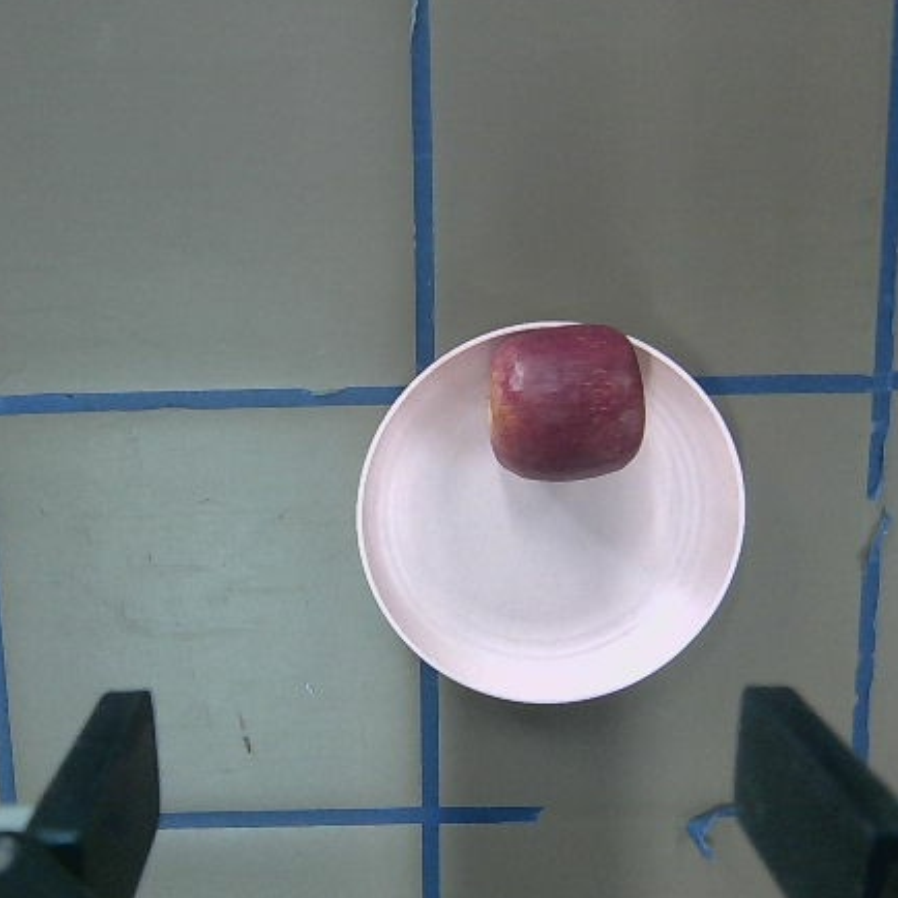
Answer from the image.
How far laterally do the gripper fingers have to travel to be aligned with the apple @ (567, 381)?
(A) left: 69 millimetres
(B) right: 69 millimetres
B

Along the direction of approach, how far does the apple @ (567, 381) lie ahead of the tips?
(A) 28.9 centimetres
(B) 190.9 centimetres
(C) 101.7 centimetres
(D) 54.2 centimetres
A

